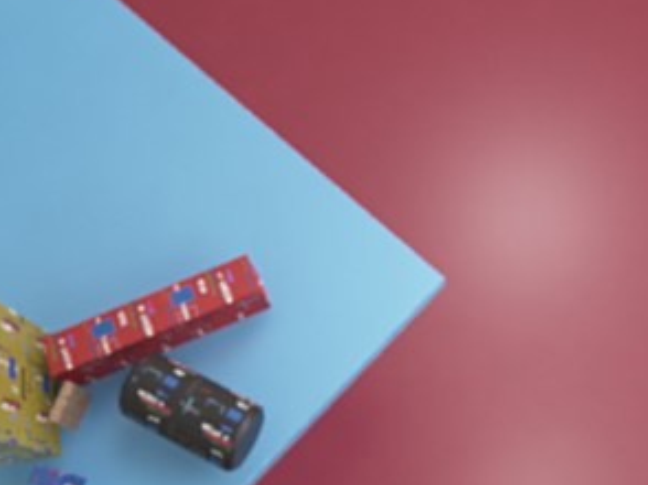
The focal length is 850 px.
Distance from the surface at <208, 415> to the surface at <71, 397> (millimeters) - 142 mm
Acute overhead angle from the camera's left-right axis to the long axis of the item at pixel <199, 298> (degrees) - 22°
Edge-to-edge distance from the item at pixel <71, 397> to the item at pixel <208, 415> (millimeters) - 47 mm
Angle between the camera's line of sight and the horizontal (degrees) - 69°
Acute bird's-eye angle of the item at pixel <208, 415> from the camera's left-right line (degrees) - 27°
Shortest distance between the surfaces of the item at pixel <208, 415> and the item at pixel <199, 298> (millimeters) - 9 mm
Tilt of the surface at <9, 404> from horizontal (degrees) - 90°
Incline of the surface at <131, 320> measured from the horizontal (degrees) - 0°
